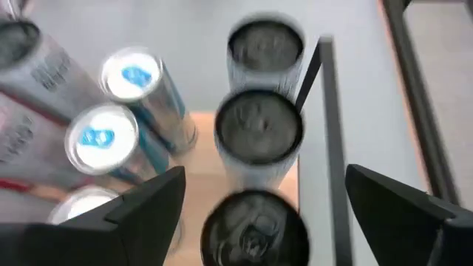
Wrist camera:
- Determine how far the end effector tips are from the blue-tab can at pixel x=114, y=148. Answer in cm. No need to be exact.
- Around 11 centimeters, I'd say.
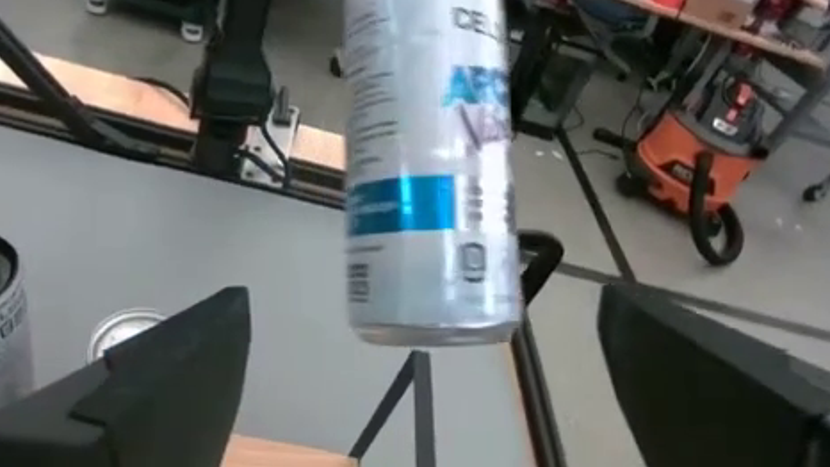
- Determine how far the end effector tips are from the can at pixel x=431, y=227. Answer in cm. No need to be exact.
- Around 9 centimeters, I'd say.
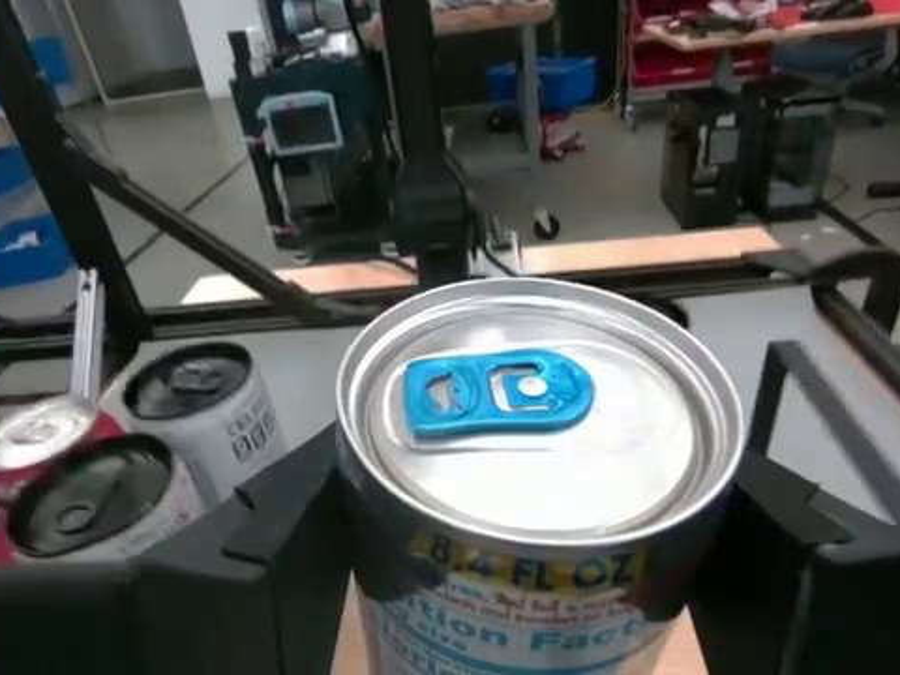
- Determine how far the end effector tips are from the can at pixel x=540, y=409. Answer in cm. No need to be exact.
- Around 3 centimeters, I'd say.
